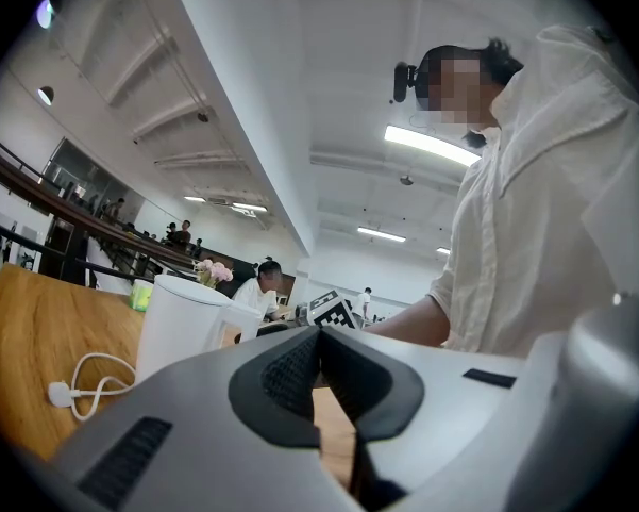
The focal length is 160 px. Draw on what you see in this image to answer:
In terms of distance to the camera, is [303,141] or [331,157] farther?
[331,157]

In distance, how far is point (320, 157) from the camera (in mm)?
2719

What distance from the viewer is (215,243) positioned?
512.5 centimetres

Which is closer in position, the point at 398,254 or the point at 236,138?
the point at 236,138

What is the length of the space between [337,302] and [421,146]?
82.65 inches

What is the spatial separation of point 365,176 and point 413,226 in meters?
2.108

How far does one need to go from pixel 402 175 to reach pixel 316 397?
10.652 feet

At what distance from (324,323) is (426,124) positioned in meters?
2.883

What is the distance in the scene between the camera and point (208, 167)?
355.7 cm

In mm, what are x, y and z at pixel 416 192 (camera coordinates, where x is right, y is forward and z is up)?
(2008, 2901, 1300)

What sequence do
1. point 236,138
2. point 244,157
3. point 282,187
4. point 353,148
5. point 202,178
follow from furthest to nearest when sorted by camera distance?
point 202,178
point 353,148
point 282,187
point 244,157
point 236,138

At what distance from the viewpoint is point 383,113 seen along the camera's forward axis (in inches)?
68.48

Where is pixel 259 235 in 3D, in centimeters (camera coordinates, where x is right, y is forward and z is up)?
(-201.1, 518.2, 67.7)

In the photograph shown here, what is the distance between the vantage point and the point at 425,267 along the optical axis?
465.3 centimetres

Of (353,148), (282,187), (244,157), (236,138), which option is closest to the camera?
(236,138)

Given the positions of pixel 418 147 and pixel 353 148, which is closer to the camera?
pixel 418 147

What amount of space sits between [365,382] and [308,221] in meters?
3.905

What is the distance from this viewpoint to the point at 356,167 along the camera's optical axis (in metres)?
2.644

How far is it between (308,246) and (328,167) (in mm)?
2147

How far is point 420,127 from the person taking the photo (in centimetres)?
173.4

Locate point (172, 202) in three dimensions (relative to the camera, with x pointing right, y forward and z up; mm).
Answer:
(-5422, 4464, 1927)

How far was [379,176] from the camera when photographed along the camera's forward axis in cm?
263.8

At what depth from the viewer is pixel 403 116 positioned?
5.518 ft
